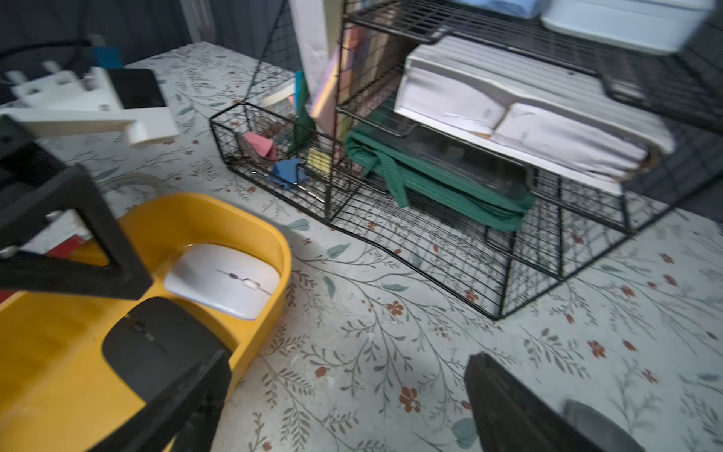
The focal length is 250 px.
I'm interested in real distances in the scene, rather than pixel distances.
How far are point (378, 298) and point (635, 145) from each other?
22.2cm

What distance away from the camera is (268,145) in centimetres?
35.7

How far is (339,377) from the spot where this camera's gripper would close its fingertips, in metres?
0.148

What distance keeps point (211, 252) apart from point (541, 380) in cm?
33.7

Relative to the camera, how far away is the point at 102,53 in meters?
0.170

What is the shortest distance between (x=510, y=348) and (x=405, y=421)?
0.127 metres

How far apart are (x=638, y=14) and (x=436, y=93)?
13.1 centimetres

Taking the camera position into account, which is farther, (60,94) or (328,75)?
(328,75)

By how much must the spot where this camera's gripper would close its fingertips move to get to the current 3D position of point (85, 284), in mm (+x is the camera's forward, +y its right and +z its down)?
(49, -152, -17)

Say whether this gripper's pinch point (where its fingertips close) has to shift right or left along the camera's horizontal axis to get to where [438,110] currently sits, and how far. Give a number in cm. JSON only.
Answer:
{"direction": "right", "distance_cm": 6.9}

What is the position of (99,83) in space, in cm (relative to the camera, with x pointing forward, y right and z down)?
(16.1, -16.0, -8.2)

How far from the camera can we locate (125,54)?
567mm

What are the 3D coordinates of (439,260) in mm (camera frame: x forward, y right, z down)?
(306, 107, 43)

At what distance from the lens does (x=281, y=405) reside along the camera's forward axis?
206 mm

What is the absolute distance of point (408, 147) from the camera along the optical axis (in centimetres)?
24.2

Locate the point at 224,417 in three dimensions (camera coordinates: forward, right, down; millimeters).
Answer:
(198, -98, 143)

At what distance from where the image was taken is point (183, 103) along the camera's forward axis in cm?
46.7

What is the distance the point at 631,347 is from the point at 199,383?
15.44 inches

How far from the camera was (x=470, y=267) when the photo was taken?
30.4cm

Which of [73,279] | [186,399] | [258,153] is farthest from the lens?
[258,153]

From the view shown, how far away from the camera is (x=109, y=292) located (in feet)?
0.505

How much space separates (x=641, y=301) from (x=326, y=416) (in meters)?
0.380

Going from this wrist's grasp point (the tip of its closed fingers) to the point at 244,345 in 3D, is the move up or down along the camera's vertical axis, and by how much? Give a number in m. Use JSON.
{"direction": "down", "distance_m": 0.027}

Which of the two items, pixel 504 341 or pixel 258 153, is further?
pixel 258 153

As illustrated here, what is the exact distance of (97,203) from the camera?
13.9 centimetres

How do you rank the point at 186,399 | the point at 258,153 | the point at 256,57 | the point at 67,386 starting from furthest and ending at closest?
the point at 256,57
the point at 258,153
the point at 67,386
the point at 186,399

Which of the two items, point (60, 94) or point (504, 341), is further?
point (504, 341)
